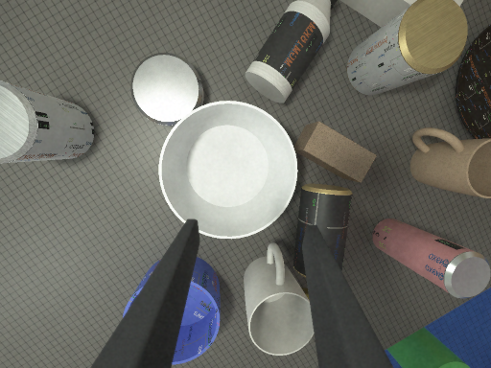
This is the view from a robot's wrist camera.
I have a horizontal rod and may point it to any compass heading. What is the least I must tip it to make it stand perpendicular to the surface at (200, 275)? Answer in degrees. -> 0
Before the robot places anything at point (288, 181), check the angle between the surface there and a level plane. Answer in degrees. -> 87
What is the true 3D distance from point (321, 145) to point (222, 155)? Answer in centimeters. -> 13.4
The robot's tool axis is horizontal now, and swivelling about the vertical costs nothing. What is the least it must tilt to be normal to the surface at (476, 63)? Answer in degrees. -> 88
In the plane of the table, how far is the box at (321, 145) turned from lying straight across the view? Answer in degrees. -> 28
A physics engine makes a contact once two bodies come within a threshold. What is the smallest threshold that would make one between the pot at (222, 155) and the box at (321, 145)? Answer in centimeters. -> 2.2
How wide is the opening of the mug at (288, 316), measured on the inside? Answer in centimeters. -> 7.6
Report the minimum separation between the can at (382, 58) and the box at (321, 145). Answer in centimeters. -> 7.6
